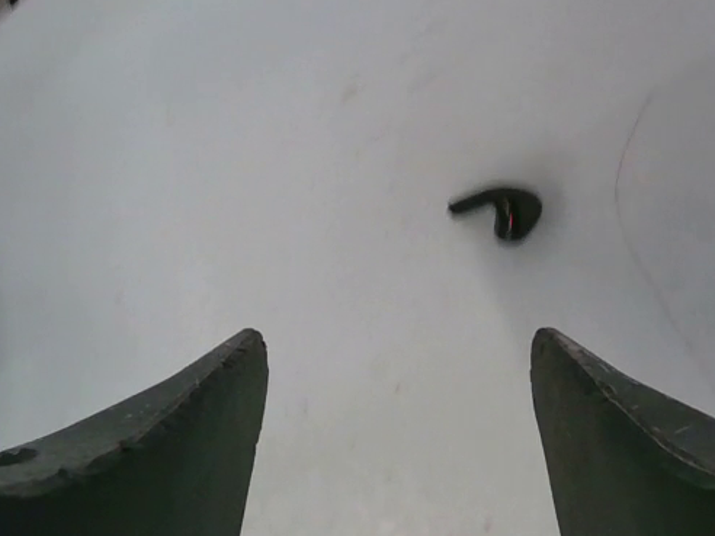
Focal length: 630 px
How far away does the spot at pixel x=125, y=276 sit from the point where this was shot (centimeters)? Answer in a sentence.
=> Looking through the camera, the spot at pixel x=125, y=276 is about 28.2 centimeters away.
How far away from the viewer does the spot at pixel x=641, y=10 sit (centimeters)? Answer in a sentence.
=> From the viewpoint of this photo, the spot at pixel x=641, y=10 is 18.4 centimeters away.
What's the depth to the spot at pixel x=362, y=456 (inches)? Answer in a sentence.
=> The spot at pixel x=362, y=456 lies at roughly 8.3 inches from the camera.
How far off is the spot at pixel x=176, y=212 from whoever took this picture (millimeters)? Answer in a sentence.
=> The spot at pixel x=176, y=212 has a depth from the camera of 272 millimeters.
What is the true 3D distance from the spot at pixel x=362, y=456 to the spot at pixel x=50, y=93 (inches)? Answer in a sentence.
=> A string stretched from the spot at pixel x=362, y=456 to the spot at pixel x=50, y=93 would measure 10.1 inches.
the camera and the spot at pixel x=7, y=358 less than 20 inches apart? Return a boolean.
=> True
